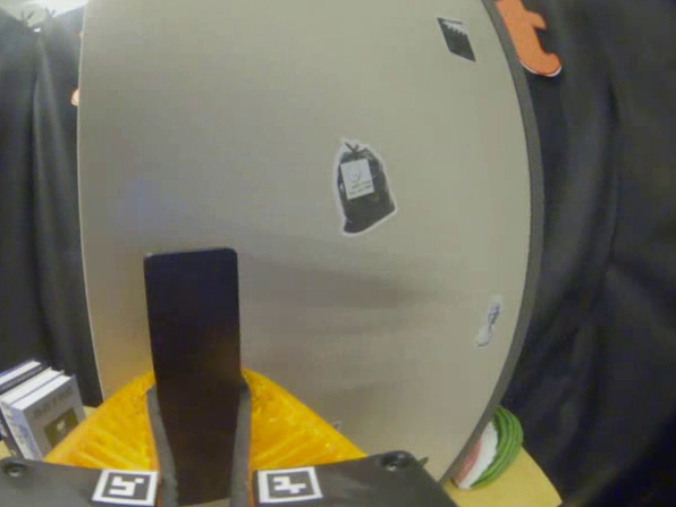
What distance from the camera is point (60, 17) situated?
2.242 ft

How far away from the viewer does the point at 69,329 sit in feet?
2.38

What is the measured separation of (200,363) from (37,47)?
1224 mm

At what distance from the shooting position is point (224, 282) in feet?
0.38

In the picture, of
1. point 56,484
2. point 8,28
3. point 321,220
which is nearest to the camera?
point 56,484

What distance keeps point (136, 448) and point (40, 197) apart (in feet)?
3.06

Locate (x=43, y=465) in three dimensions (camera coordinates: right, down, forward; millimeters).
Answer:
(-59, 60, 51)

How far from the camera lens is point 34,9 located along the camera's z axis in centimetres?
62.4

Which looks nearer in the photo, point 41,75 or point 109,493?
point 109,493

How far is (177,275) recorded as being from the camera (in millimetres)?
109

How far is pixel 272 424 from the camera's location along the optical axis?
103mm

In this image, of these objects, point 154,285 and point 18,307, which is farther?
point 18,307

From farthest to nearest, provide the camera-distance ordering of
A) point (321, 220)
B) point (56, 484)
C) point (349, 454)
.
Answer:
point (321, 220) > point (349, 454) > point (56, 484)

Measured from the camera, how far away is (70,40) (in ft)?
2.31

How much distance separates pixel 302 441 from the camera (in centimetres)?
9.5

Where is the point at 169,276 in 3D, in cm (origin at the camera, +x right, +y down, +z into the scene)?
(-5.2, 0.9, 10.8)

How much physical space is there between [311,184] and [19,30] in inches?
46.11

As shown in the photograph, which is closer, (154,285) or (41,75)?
(154,285)

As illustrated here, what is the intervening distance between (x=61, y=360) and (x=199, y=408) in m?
0.91

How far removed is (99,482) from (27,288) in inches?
35.86

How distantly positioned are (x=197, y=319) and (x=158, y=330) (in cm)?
1.4

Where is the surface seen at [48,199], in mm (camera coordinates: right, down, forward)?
(-697, -147, 697)

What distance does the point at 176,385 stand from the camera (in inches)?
4.28
